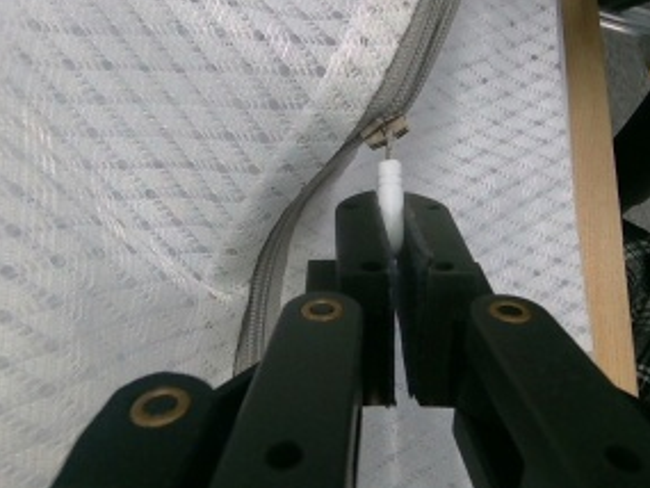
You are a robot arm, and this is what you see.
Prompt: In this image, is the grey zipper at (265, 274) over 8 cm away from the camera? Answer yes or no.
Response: yes

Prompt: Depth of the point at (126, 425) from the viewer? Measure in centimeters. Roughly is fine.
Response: 6

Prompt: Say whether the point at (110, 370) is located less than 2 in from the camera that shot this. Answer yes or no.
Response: no

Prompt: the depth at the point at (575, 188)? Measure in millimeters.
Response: 187

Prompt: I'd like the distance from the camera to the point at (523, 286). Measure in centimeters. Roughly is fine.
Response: 16

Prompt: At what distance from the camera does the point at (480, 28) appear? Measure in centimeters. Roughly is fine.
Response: 18

